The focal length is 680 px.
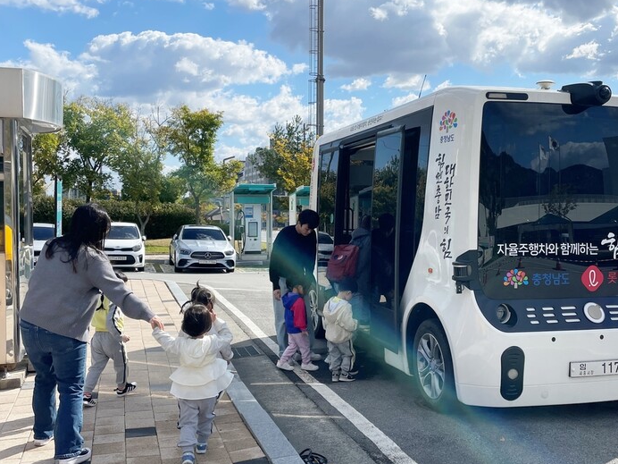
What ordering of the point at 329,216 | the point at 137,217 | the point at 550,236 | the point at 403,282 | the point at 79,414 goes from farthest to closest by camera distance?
the point at 137,217 > the point at 329,216 > the point at 403,282 > the point at 550,236 > the point at 79,414

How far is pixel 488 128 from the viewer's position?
5230mm

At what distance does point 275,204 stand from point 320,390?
222ft

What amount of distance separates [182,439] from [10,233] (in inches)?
115

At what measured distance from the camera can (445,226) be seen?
17.7 feet

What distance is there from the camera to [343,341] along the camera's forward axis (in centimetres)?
680

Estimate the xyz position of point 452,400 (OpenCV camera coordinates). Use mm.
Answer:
(1182, 1392, 5548)

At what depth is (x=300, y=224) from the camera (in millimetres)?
7474

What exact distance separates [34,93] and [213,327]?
116 inches

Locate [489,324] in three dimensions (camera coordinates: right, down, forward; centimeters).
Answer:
(136, 70, 506)

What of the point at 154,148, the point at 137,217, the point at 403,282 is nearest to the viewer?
the point at 403,282

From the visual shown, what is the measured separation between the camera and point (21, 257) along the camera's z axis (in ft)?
21.5

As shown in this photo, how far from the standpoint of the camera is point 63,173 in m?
34.1

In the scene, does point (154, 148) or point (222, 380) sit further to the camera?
point (154, 148)

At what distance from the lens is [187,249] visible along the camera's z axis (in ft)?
70.1

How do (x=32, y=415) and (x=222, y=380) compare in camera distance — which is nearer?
(x=222, y=380)

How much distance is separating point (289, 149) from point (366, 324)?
39.4m

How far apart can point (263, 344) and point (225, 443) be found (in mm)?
4139

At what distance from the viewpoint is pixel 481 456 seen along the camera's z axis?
468 cm

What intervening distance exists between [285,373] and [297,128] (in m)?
58.4

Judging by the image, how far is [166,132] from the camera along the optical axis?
114ft

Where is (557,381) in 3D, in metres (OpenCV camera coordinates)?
(1.91, 1.15, 5.11)

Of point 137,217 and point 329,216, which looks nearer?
point 329,216
